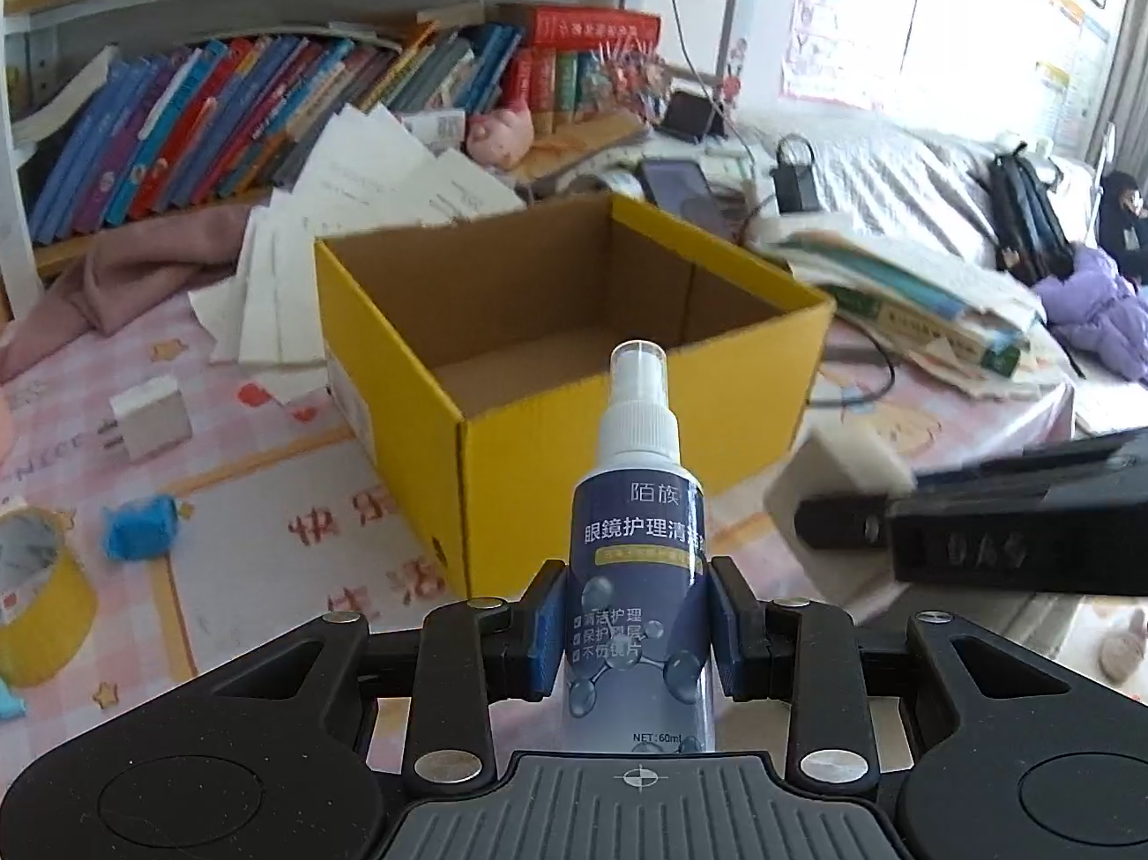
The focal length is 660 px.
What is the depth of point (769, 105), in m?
1.338
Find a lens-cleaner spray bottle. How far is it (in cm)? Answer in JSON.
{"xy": [638, 612], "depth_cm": 12.1}
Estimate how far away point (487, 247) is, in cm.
44.3
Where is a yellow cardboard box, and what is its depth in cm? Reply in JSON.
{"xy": [472, 337], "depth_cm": 47.7}
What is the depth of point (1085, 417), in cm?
124.6
